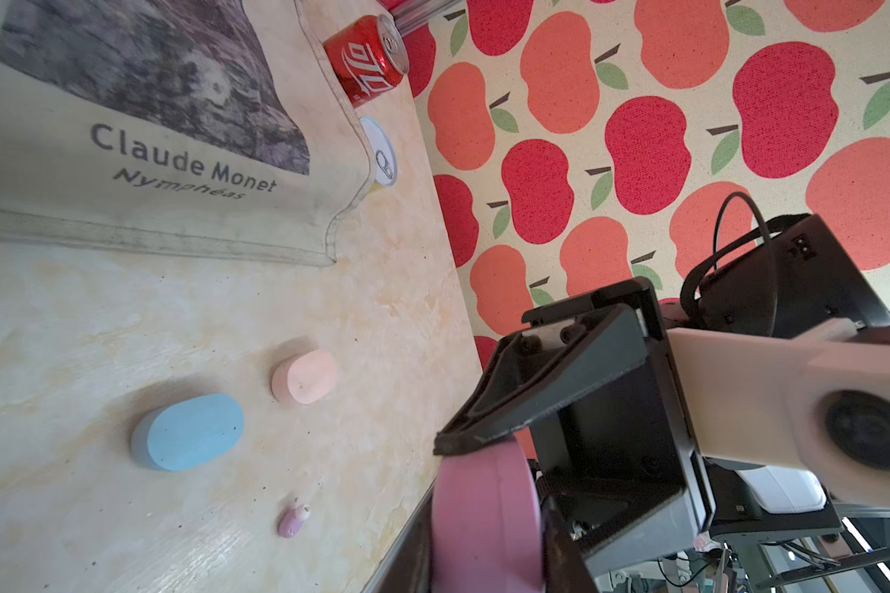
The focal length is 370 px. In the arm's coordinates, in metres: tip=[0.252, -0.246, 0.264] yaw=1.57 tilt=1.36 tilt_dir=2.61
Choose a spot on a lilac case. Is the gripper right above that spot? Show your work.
Lilac case: at (482, 540)
Spot straight below the gripper: (19, 538)
Offset right in the picture ~ -0.014 m (measured parallel to the ground, though from here the point appears right of the landing spot)
Offset up in the picture ~ -0.003 m
Picture right, in the arm's axes = (cos(yaw), sin(yaw)) = (cos(1.57), sin(1.57)) = (0.001, 1.000)
Picture up, in the arm's axes = (-sin(yaw), cos(yaw)) = (-1.000, 0.001)
Move = offset right * picture right + offset up * picture up = -0.014 * (0.001, 1.000) + (-0.003) * (-1.000, 0.001) = (0.003, -0.014) m
Target = tip + move = (0.252, -0.246) + (0.003, -0.014) = (0.255, -0.260) m
Distance to move = sqrt(0.003**2 + (-0.014)**2) = 0.014 m
Lined up (within 0.02 m)? 0.014 < 0.02, so yes
